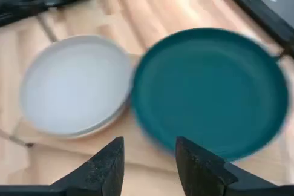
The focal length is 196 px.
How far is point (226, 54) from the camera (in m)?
0.288
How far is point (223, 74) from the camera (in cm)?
28.0
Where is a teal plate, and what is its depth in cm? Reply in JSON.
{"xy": [211, 91], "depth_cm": 27.5}
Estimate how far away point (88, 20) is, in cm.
48.2
